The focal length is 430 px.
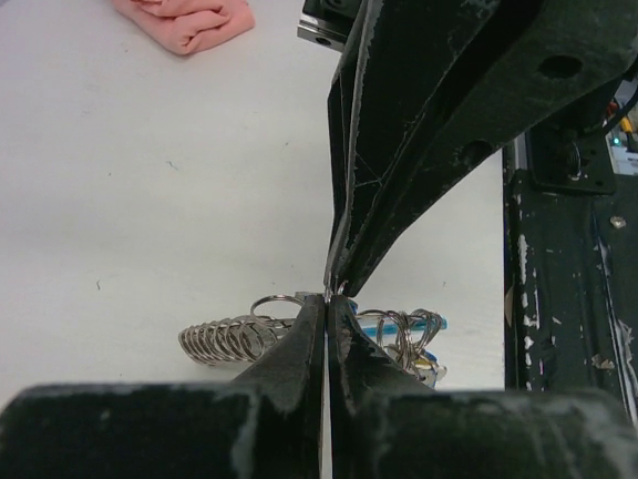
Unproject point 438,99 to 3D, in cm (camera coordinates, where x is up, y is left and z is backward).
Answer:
(3.3, -2.8, -10.1)

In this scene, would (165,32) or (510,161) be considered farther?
(165,32)

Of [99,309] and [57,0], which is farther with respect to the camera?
[57,0]

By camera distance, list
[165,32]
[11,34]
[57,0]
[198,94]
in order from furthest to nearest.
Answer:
[57,0]
[11,34]
[165,32]
[198,94]

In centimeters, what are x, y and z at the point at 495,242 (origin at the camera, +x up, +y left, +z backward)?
(-0.2, -14.3, -34.4)

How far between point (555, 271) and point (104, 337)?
337mm

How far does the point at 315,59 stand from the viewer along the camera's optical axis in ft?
1.69

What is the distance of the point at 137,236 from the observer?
0.37 m

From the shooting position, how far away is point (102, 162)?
42.5 cm

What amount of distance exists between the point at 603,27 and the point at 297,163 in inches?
13.58

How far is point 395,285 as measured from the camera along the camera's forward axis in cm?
32.5

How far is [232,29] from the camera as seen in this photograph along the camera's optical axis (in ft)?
1.78

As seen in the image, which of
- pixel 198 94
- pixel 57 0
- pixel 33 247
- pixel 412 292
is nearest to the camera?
pixel 412 292

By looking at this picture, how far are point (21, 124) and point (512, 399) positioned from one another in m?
0.56

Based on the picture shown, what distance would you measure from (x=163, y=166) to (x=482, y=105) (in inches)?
14.66

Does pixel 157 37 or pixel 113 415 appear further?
pixel 157 37

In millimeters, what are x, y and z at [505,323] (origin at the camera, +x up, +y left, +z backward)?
(-60, -133, -301)

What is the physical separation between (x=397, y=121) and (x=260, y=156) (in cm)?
32.4

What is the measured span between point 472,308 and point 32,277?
1.121 ft

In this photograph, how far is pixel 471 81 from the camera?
0.09 meters

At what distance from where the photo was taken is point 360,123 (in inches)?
4.37

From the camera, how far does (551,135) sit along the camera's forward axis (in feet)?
1.31

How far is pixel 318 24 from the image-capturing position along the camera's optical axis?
151 mm
